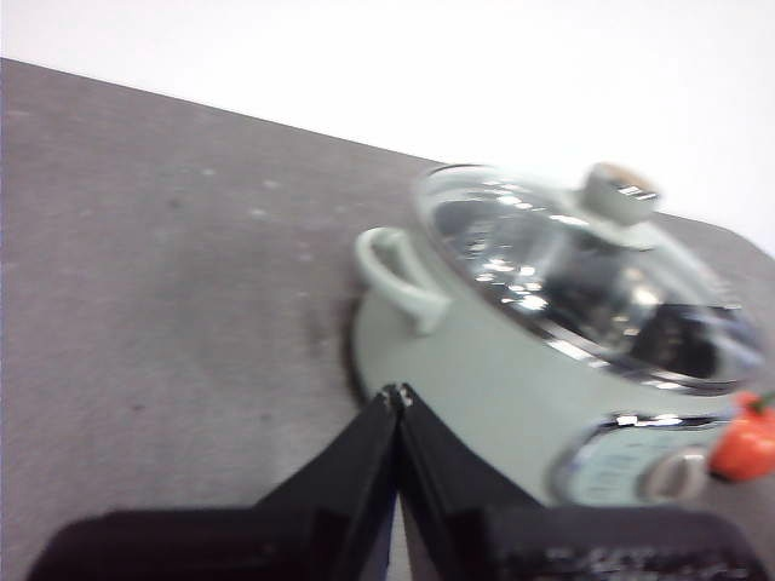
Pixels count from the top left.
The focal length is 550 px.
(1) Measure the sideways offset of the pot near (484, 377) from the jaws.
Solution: Something like 0.047 m to the right.
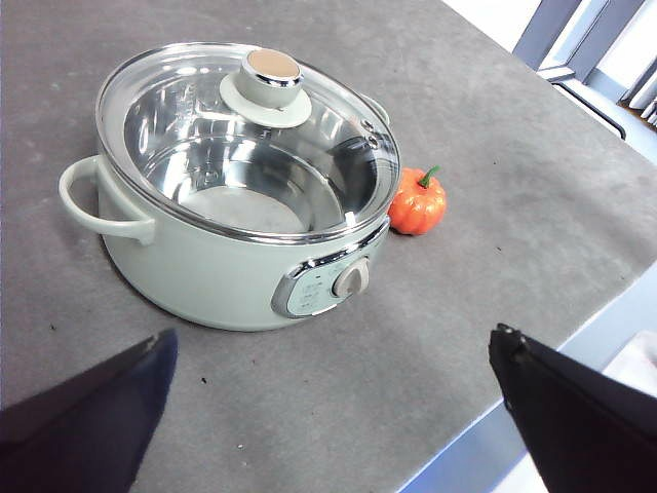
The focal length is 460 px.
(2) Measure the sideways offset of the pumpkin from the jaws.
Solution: Something like 0.091 m to the right.
